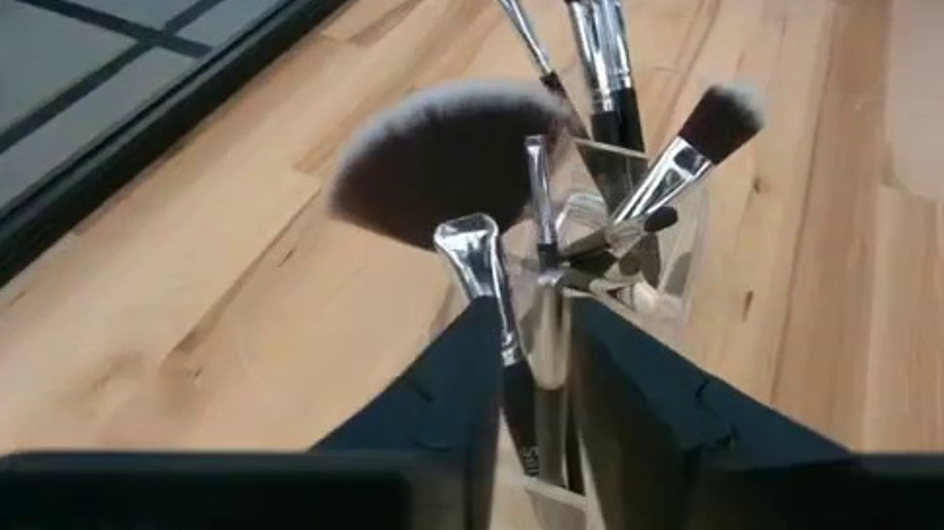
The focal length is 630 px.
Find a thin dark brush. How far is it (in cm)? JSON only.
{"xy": [431, 162], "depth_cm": 17.7}
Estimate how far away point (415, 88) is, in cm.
38.8
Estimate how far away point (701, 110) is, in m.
0.215
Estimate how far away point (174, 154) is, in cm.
34.8
